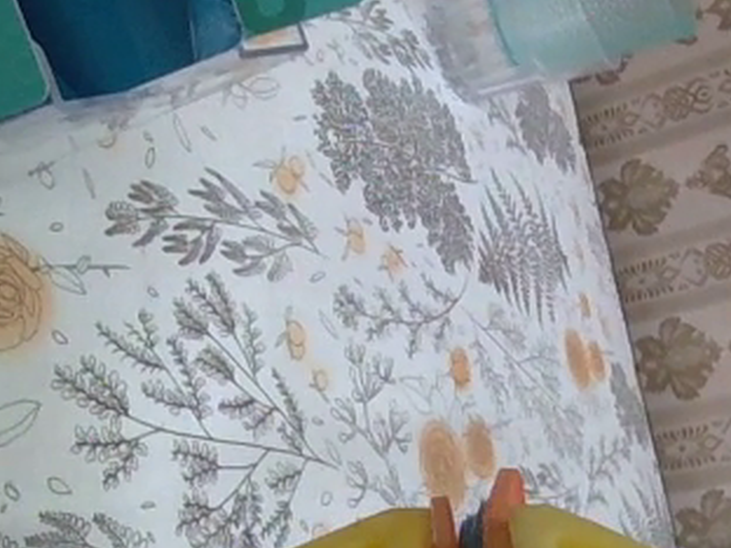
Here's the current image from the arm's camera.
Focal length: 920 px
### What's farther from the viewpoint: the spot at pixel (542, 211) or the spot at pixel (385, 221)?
spot at pixel (542, 211)

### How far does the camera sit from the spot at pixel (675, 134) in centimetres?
75.2

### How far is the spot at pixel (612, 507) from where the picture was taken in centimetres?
57.2

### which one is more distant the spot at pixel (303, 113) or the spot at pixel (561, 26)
spot at pixel (561, 26)

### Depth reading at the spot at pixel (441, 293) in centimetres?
43.9

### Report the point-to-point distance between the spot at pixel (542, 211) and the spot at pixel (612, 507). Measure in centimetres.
19.4

